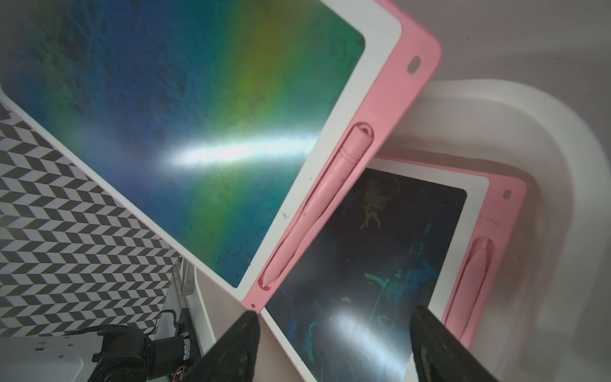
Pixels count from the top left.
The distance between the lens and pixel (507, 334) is 12.0 centimeters.
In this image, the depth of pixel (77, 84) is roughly 13.1 centimeters.
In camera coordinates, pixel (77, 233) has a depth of 55.8 centimeters.
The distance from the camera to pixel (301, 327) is 18.1 centimeters.
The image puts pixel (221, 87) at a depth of 10.3 centimeters.
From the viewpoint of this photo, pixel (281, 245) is 12.2 centimeters away.
